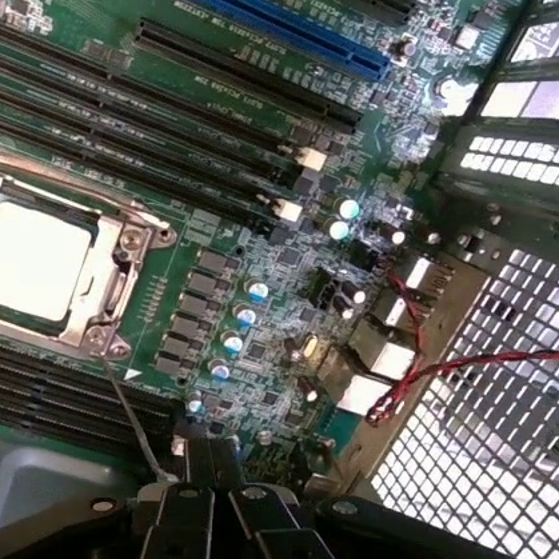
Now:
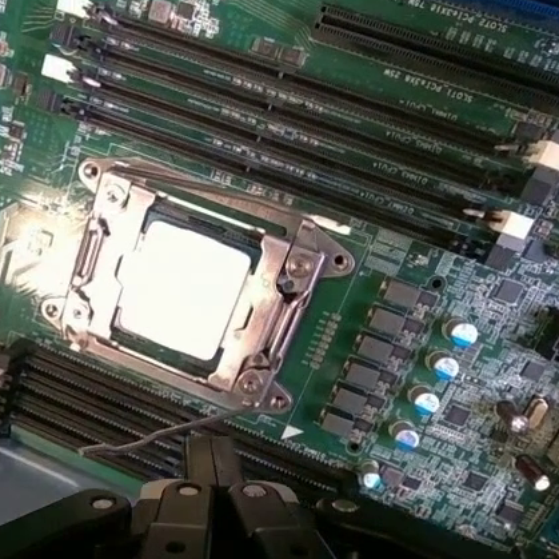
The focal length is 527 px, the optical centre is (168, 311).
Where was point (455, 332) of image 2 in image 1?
[251, 290]
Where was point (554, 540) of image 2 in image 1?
[321, 434]
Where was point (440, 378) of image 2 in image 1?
[242, 325]
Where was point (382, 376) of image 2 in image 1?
[200, 325]
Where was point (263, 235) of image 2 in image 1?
[100, 215]
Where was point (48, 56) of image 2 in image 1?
out of view
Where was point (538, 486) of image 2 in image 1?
[309, 398]
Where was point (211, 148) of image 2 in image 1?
[50, 137]
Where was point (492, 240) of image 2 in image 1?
[276, 221]
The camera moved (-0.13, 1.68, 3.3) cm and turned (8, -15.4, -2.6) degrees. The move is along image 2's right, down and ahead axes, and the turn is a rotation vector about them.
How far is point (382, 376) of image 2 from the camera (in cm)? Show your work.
In image 1: (200, 325)
Lens distortion: small
With the camera's turn undone = (200, 325) rotated by (-8, 15.4, 2.6) degrees = (347, 408)
Shift in x = 347 - 382 = -35 px
Pixels from centre = 347 - 168 = 179 px
Depth = (focal length * move right - pixels from centre * move ahead) / shift = (527 * (-0.13) - 179 * 3.3) / (-35) = (-68.51 - 590.7) / (-35) = -659.21 / (-35) = 18.8 cm
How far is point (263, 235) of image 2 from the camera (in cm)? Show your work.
In image 1: (100, 215)
Lens distortion: small
With the camera's turn undone = (100, 215) rotated by (-8, 15.4, 2.6) degrees = (245, 290)
Shift in y = 290 - 235 = 55 px
Pixels from centre = 290 - 311 = -21 px
Depth = (focal length * move down - pixels from centre * move ahead) / shift = (527 * 1.68 - (-21) * 3.3) / 55 = (885.36 - (-69.3)) / 55 = 954.66 / 55 = 17.4 cm
